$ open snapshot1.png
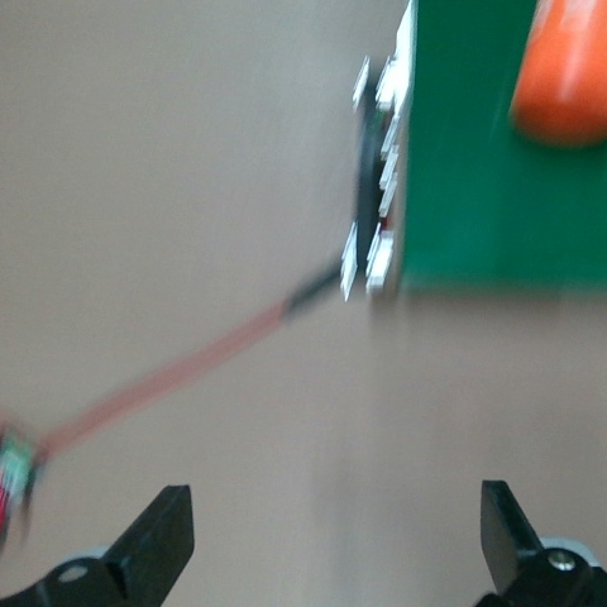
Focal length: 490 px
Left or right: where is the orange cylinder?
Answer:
right
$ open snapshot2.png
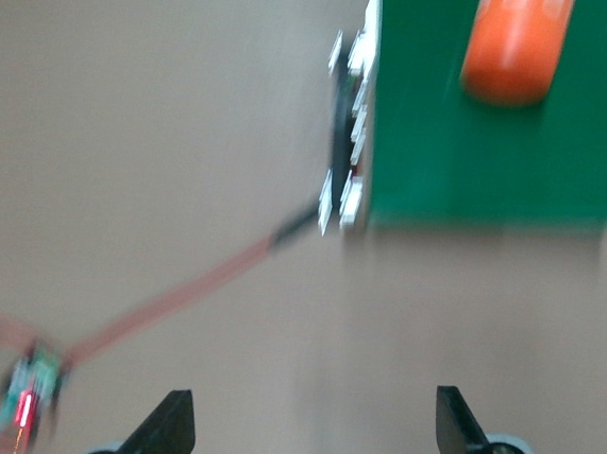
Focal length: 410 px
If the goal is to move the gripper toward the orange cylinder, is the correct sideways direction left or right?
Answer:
right
